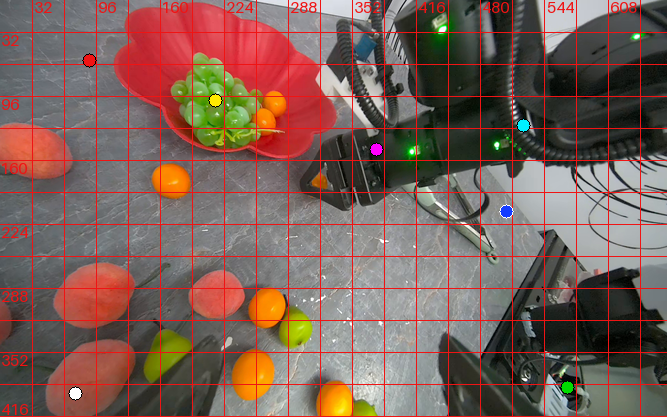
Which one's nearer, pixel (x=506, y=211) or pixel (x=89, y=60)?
pixel (x=89, y=60)
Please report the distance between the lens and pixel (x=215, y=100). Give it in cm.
around 24.0 cm
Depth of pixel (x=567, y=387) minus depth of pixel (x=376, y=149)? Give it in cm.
around 13.5 cm
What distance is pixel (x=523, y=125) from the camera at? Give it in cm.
around 14.7 cm
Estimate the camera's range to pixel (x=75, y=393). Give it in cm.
around 13.3 cm
